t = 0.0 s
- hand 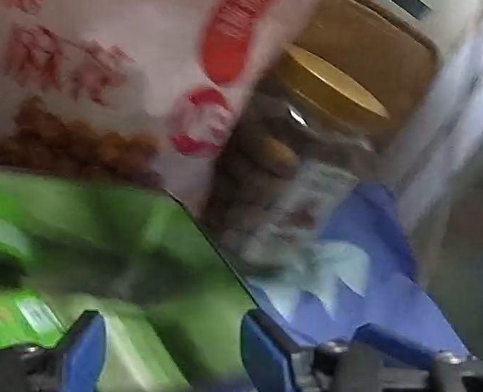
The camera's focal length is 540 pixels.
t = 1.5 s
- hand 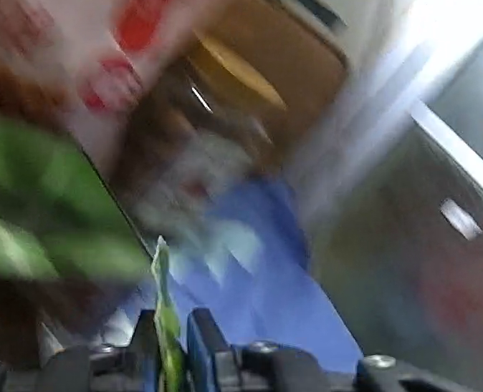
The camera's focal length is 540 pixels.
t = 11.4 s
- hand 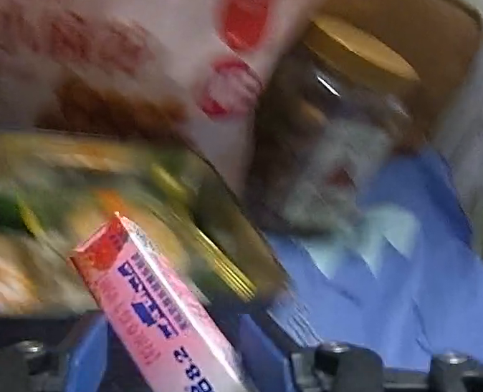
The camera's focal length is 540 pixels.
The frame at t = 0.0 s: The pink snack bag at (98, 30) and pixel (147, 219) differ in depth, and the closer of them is the pink snack bag at (98, 30).
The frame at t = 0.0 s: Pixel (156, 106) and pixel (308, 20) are 0.17 m apart.
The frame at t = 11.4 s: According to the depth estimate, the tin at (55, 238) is 0.26 m from the camera.
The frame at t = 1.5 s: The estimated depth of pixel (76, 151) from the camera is 0.33 m.
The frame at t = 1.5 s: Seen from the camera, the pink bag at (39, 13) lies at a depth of 0.29 m.
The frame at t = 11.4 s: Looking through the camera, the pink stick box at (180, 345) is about 0.13 m away.
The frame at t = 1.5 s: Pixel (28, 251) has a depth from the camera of 0.21 m.
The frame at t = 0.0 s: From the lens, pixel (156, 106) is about 0.28 m away.
